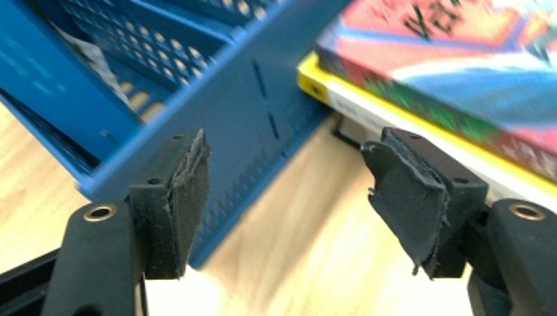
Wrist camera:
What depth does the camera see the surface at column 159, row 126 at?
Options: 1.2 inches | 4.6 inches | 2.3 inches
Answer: 4.6 inches
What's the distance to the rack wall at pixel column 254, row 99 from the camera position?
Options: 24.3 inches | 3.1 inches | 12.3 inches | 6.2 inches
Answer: 6.2 inches
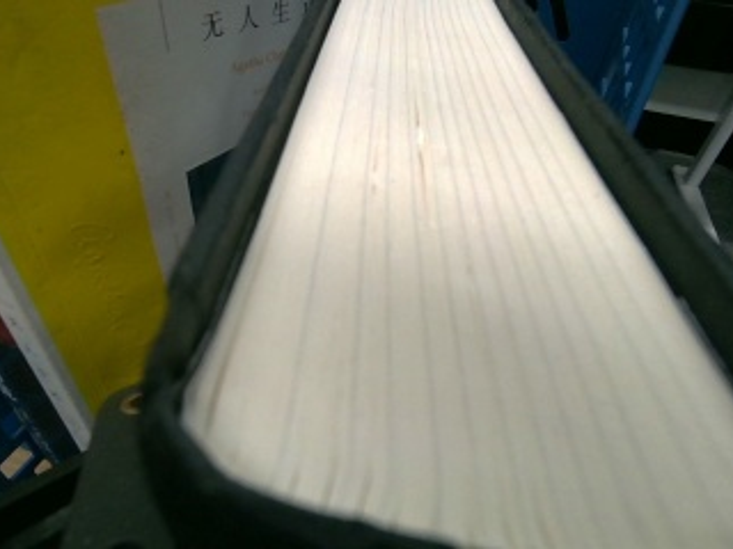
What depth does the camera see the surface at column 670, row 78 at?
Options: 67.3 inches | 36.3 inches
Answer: 67.3 inches
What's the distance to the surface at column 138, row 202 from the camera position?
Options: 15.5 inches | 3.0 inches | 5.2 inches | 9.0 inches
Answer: 5.2 inches
